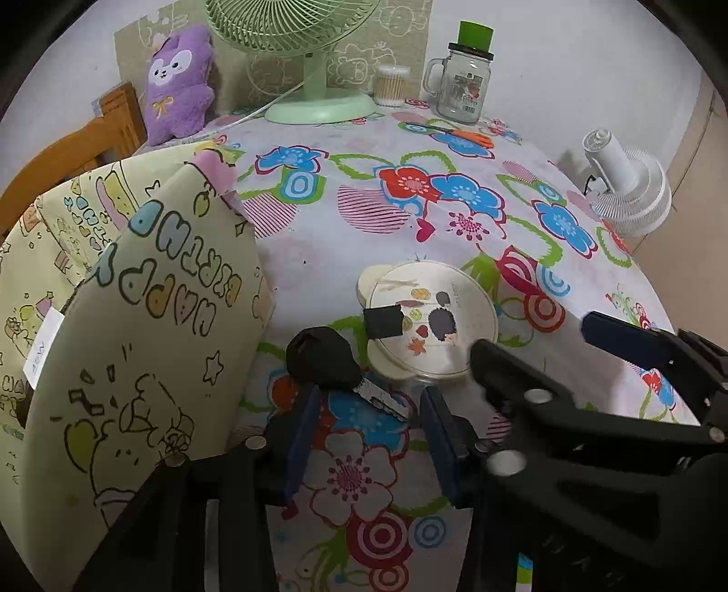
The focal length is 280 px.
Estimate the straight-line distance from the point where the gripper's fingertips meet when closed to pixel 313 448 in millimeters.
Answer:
37

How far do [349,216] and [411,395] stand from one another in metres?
0.131

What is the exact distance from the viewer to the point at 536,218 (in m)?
0.218

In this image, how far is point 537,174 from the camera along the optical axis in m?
0.280

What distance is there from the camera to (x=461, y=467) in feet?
0.219

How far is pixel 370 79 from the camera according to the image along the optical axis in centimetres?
37.5

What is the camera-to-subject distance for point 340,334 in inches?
5.63

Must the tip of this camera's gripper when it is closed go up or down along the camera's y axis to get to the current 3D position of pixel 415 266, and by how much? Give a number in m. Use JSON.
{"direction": "up", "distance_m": 0.066}

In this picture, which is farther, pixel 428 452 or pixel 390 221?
pixel 390 221

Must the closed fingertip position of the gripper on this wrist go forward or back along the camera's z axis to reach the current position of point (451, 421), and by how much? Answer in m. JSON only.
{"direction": "back", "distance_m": 0.041}

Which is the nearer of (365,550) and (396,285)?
(365,550)

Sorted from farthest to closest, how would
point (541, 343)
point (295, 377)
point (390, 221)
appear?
point (390, 221)
point (541, 343)
point (295, 377)

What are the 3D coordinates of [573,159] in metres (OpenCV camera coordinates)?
(0.592, -0.455, 0.535)

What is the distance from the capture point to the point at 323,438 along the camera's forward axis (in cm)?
11.5

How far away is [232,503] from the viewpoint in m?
0.049

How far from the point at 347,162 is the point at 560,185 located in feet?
0.927

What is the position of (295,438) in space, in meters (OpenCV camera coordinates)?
(-0.021, 0.036, 0.077)

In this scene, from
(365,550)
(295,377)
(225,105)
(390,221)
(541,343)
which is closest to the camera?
(365,550)

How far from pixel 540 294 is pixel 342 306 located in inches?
5.13

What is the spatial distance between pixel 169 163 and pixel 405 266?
13.2 cm

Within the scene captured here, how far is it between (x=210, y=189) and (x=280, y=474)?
82 millimetres

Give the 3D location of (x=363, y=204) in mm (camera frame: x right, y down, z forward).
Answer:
(-2, -86, 201)

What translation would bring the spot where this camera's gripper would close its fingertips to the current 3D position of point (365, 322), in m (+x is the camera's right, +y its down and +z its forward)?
(0.000, -0.033, 0.010)

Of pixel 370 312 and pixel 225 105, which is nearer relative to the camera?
pixel 370 312

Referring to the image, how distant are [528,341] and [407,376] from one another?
81 mm

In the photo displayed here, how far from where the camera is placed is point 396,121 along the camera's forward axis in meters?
0.320

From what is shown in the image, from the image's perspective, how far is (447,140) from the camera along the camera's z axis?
29.5cm
